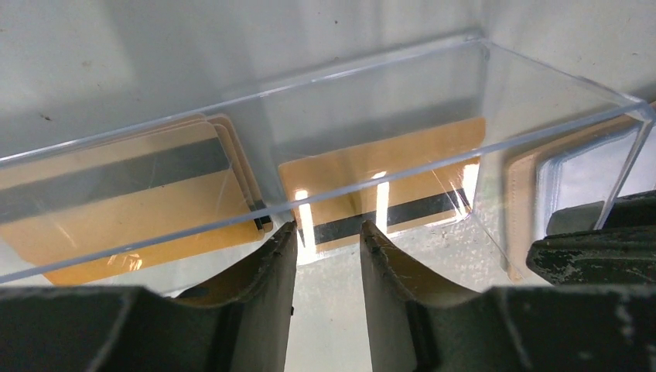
more remote of the surface at column 400, row 149 and the surface at column 327, row 34	surface at column 400, row 149
the surface at column 490, row 252 vs the surface at column 441, row 137 farther	surface at column 490, row 252
less depth (the surface at column 379, row 132 vs the surface at column 350, row 236)	surface at column 379, row 132
the surface at column 247, row 246 distance to camera (centimeters)	15.9
